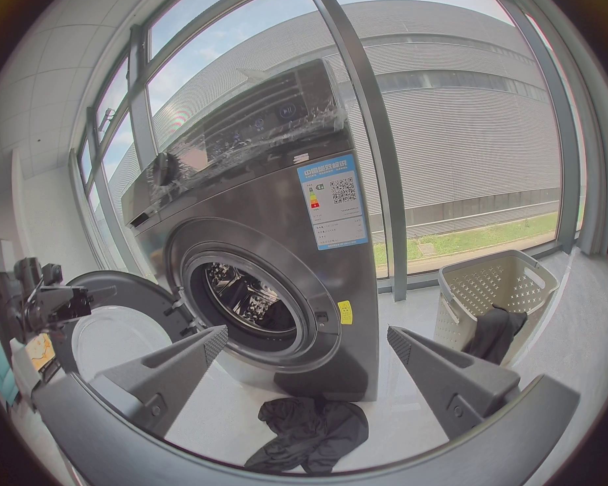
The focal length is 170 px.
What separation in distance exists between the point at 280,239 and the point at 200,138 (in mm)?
195

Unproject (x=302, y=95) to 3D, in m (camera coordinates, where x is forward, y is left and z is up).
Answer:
(0.155, 0.002, 0.167)

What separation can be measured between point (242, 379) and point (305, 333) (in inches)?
19.94

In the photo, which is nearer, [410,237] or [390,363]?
[390,363]

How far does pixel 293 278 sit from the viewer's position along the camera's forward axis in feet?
0.90

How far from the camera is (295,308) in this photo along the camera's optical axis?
304 mm

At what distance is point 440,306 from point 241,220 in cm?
62.3

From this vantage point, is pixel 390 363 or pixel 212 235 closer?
pixel 212 235

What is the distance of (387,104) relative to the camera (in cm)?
58.1

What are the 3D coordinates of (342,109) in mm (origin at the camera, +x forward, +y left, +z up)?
(153, -41, 144)

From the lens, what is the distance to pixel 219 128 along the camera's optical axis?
192 millimetres

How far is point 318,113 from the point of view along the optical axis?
0.515 ft

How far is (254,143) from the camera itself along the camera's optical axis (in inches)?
7.31

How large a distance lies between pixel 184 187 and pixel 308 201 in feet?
0.69

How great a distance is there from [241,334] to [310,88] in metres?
0.58

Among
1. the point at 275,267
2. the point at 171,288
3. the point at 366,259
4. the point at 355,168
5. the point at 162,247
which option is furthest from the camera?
the point at 171,288

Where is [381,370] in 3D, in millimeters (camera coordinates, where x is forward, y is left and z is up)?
(530, -297, -492)

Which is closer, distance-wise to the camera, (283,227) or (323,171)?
(323,171)

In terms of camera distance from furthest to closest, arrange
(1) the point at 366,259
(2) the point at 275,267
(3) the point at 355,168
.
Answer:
1. (2) the point at 275,267
2. (1) the point at 366,259
3. (3) the point at 355,168

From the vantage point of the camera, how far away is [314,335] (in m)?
0.32

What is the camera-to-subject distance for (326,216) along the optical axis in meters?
0.21

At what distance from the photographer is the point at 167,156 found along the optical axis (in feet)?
0.74

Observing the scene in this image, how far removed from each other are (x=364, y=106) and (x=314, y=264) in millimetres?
688
